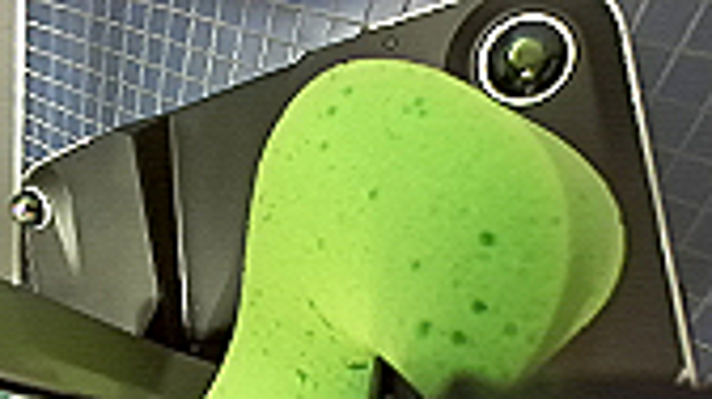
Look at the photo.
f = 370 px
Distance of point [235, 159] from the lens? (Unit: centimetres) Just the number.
38.6

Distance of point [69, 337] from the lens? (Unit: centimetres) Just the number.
16.7

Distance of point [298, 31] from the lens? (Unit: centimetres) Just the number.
59.4

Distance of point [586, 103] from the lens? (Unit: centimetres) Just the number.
22.1

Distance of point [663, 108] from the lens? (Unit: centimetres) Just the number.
42.5

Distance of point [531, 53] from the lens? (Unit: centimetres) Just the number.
21.8

